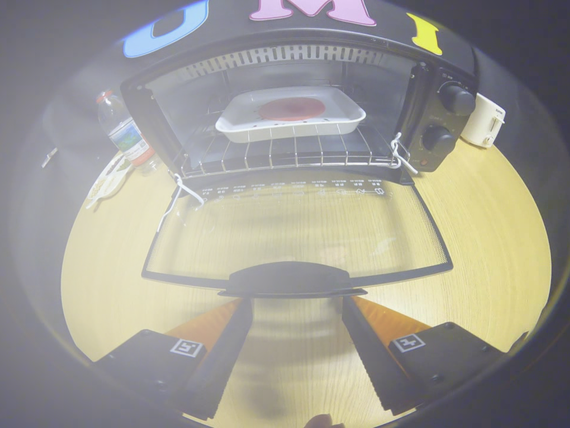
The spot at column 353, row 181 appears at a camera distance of 250mm.
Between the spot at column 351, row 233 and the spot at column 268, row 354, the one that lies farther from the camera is the spot at column 351, row 233.
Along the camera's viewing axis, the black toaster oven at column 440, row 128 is 133mm out.
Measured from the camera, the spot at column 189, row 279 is 170mm away.
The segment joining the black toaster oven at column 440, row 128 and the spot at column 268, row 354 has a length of 313mm.
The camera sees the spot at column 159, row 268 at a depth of 185mm.
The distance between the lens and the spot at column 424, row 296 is 138mm.
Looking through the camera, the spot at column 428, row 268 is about 148mm away.
